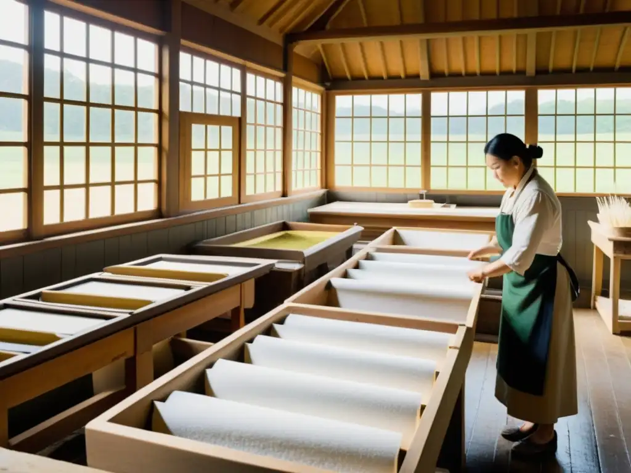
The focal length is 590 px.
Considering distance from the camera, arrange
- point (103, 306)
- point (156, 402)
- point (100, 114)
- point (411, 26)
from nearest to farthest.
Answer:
point (156, 402) → point (103, 306) → point (100, 114) → point (411, 26)

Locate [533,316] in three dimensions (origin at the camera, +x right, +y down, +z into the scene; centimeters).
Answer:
(95, 35, 258)

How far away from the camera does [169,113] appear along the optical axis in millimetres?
4059

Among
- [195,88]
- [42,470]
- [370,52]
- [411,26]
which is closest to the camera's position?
[42,470]

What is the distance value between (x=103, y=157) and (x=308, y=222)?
3.33 m

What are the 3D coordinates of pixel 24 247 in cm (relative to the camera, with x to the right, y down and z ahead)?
(-143, 5, 291)

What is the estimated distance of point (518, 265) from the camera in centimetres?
245

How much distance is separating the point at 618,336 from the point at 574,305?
1103 mm

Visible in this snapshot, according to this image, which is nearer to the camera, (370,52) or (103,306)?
(103,306)

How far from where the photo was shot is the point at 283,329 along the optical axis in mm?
2035

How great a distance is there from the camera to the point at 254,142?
555cm

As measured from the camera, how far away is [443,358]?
1.86m

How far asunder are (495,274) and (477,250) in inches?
22.9

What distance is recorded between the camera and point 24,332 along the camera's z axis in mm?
2004

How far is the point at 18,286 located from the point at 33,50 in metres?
1.19

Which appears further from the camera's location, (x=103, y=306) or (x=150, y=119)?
(x=150, y=119)

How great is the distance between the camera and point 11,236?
9.60ft

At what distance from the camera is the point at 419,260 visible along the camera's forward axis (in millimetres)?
3271

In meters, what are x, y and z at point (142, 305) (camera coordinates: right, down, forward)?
(-0.72, 0.28, 2.45)

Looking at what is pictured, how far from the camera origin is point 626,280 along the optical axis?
6359 mm

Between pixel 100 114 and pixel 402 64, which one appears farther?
pixel 402 64

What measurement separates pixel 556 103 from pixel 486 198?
1.30m

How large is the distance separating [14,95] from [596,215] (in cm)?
588
